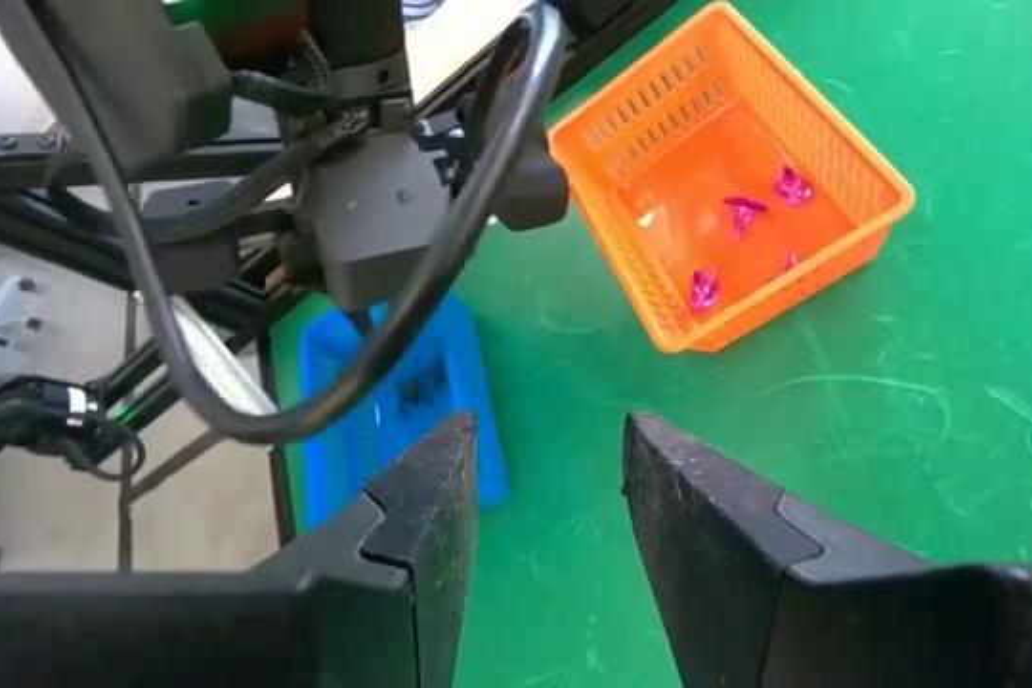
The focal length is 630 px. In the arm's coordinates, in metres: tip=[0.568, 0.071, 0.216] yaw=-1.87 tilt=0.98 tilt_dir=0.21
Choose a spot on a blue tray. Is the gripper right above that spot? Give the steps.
Blue tray: pixel (419, 383)
Where the gripper would land: (816, 562)
Gap right in the picture ~ -0.214 m
Gap up in the picture ~ 0.123 m
Picture right, in the arm's axes = (cos(yaw), sin(yaw)) = (cos(-1.87), sin(-1.87)) = (-0.295, -0.956)
Picture up, in the arm's axes = (-sin(yaw), cos(yaw)) = (0.956, -0.295)
Move = gap right * picture right + gap up * picture up = -0.214 * (-0.295, -0.956) + 0.123 * (0.956, -0.295) = (0.181, 0.168) m
New position = tip + move = (0.568, 0.071) + (0.181, 0.168) = (0.749, 0.239) m
Length of the move = sqrt(0.181**2 + 0.168**2) = 0.247 m
Lined up (within 0.02 m)? 0.247 >= 0.02, so no
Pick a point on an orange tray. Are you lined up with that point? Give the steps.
Orange tray: pixel (683, 140)
Where the gripper would land: (816, 562)
Gap right in the picture ~ -0.023 m
Gap up in the picture ~ 0.230 m
Picture right, in the arm's axes = (cos(yaw), sin(yaw)) = (cos(-1.87), sin(-1.87)) = (-0.295, -0.956)
Picture up, in the arm's axes = (-sin(yaw), cos(yaw)) = (0.956, -0.295)
Move = gap right * picture right + gap up * picture up = -0.023 * (-0.295, -0.956) + 0.230 * (0.956, -0.295) = (0.227, -0.046) m
New position = tip + move = (0.568, 0.071) + (0.227, -0.046) = (0.795, 0.025) m
Length of the move = sqrt(0.227**2 + (-0.046)**2) = 0.232 m
Lined up (within 0.02 m)? 0.232 >= 0.02, so no
